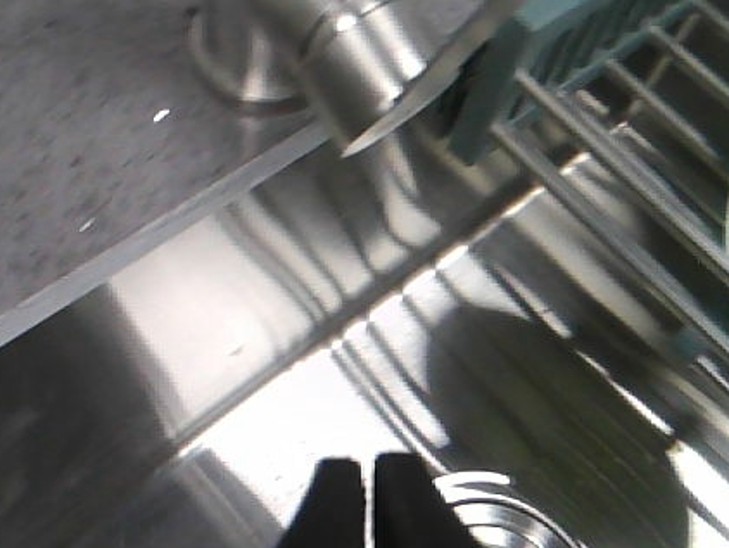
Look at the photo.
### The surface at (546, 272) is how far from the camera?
0.476 m

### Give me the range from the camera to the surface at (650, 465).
0.454 m

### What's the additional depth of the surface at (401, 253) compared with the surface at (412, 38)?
0.181 m

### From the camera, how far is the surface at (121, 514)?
0.406 m

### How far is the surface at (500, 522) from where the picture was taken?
0.458 m

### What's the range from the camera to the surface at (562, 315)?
0.479 m

